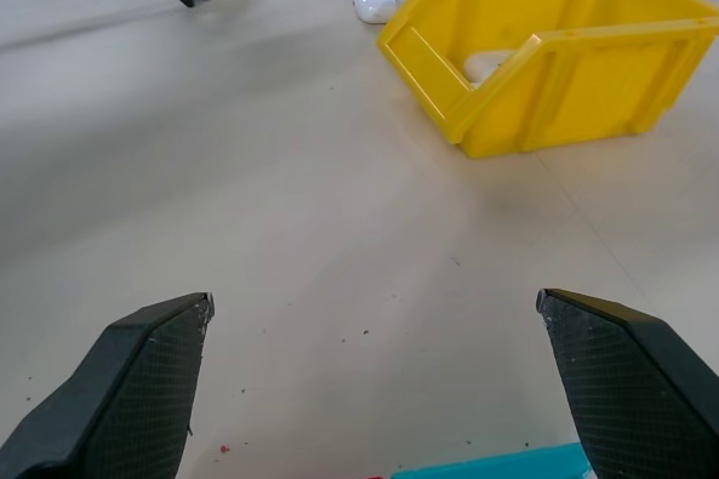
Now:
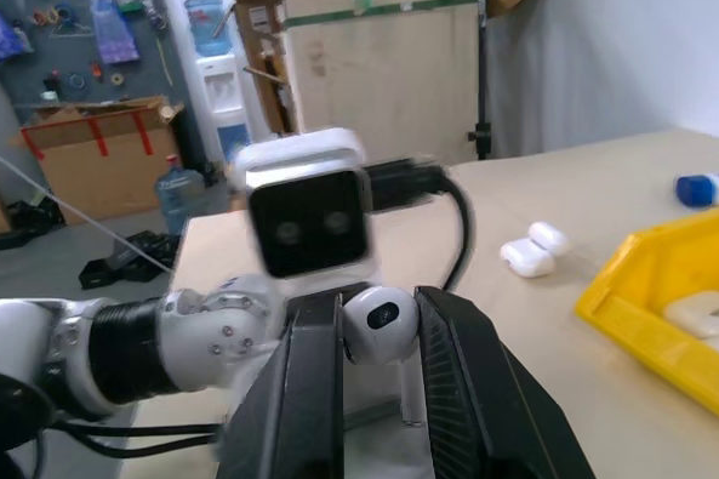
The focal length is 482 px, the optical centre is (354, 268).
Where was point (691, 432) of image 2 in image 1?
[421, 147]
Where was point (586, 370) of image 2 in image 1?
[366, 96]
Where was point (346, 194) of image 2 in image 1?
out of view
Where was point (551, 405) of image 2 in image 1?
on the gripper
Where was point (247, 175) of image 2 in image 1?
out of view
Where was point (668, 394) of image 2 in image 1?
[423, 121]
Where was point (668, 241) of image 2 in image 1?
out of view
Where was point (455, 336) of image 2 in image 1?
on the gripper
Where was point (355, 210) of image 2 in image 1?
out of view
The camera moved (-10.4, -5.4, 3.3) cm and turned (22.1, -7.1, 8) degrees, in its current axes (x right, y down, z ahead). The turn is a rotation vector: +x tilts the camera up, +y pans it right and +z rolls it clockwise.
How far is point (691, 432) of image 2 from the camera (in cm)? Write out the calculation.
In image 1: (421, 147)
Lens distortion: small
Without the rotation = (421, 147) rotated by (-22.1, 7.1, -8) degrees = (477, 322)
Parallax in x = 477 - 691 = -214 px
Pixels from centre = 477 - 354 = 123 px
Depth = (focal length * move right - pixels from centre * move ahead) / parallax = (482 * (-10.4) - 123 * 3.3) / (-214) = (-5012.8 - 405.9) / (-214) = -5418.7 / (-214) = 25.3 cm
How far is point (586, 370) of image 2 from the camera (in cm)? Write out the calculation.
In image 1: (366, 96)
Lens distortion: small
Without the rotation = (366, 96) rotated by (-22.1, 7.1, -8) degrees = (414, 284)
Parallax in x = 414 - 586 = -172 px
Pixels from centre = 414 - 354 = 60 px
Depth = (focal length * move right - pixels from centre * move ahead) / parallax = (482 * (-10.4) - 60 * 3.3) / (-172) = (-5012.8 - 198) / (-172) = -5210.8 / (-172) = 30.3 cm
